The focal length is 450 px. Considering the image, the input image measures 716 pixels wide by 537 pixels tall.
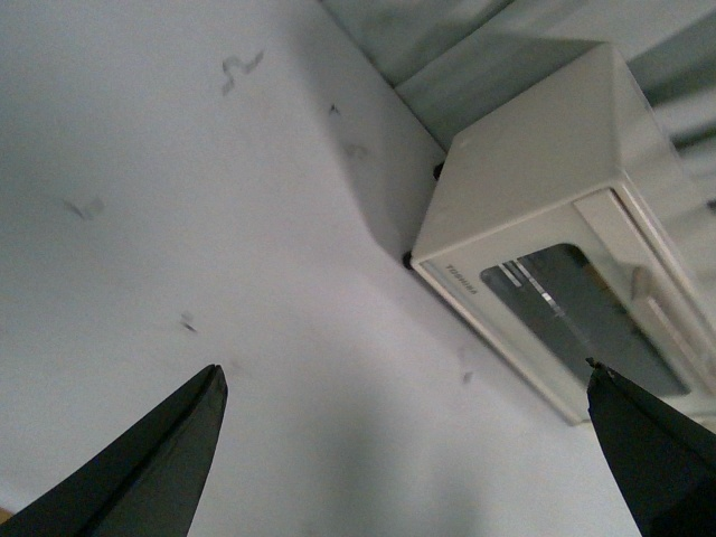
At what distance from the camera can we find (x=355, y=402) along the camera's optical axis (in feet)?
1.127

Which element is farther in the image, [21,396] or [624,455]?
[21,396]

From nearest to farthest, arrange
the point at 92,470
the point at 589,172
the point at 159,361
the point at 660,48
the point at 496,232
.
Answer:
the point at 92,470, the point at 159,361, the point at 589,172, the point at 496,232, the point at 660,48

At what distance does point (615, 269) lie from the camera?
31.9cm

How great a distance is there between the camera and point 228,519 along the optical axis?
254 mm

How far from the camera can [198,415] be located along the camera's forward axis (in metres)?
0.085

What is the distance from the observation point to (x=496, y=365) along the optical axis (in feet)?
1.564

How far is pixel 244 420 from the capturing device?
279 mm

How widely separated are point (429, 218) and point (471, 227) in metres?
0.072

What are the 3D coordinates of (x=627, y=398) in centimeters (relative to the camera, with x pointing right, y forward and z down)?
(5.2, 8.6, 2.4)

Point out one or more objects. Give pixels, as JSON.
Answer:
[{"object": "oven", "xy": [526, 168]}]

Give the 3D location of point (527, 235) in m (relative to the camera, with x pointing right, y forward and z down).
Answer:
(0.123, 0.323, -0.029)

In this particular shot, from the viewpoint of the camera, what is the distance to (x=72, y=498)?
0.207ft

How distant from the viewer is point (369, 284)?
391mm

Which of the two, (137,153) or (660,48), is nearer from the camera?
(137,153)

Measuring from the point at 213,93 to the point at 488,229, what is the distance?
233 mm

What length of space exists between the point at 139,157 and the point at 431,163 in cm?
33.6

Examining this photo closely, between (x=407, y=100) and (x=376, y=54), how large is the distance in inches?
2.36
